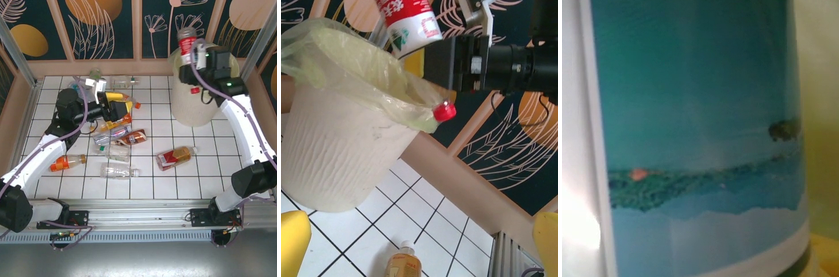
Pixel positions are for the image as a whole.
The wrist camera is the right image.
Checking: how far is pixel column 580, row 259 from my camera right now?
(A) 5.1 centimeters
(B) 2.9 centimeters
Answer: A
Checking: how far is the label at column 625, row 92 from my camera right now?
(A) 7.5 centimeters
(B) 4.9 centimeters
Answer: B
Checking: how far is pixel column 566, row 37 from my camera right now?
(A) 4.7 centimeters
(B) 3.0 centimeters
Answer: A
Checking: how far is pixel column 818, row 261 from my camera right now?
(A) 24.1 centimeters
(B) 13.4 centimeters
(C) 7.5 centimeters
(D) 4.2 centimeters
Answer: C
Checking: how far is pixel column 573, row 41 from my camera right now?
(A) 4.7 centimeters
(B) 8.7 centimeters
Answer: A
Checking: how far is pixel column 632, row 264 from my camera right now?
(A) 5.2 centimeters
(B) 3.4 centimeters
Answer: A
